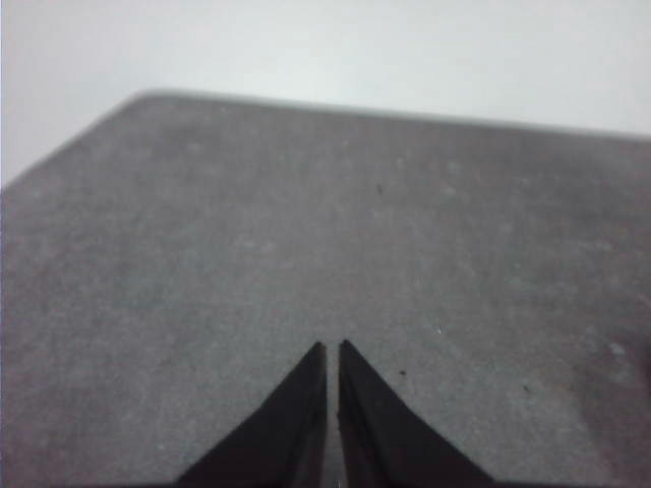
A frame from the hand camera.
Measure pixel (285, 265) to pixel (166, 339), straight line. (Unit: mm) Reply in plain English.
It's about 106 millimeters.
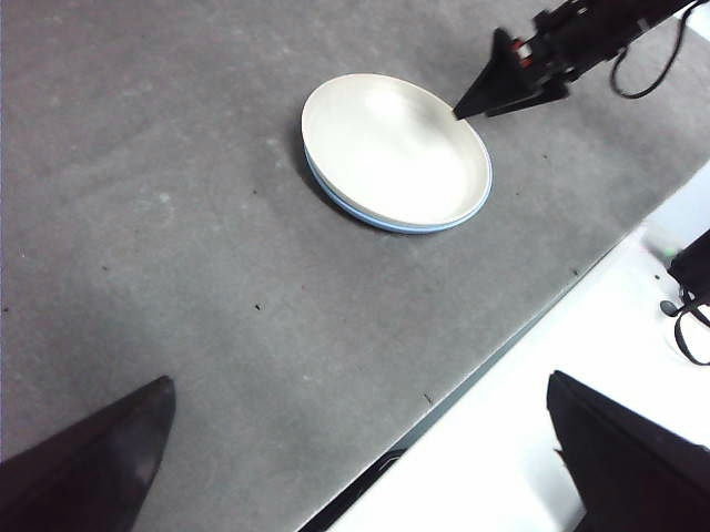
Measure pixel (325, 370) to pixel (199, 440), straight line. (Unit: mm) Reply in plain English.
It's about 105 millimeters.
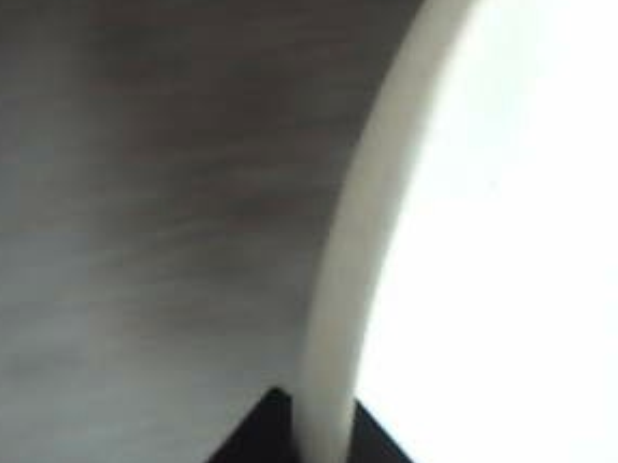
Measure pixel (550, 285) to pixel (108, 164), straight line. (Unit: mm) Reply in plain English.
It's about 94 millimeters.
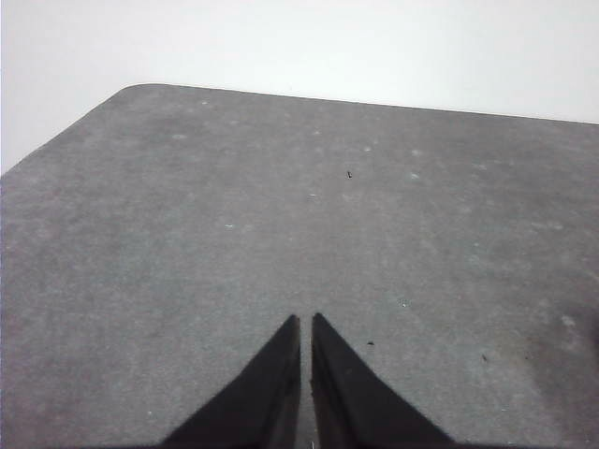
Measure pixel (127, 323) to pixel (105, 270), straight line. (Unit: mm) Reply in plain English.
It's about 60 millimeters.
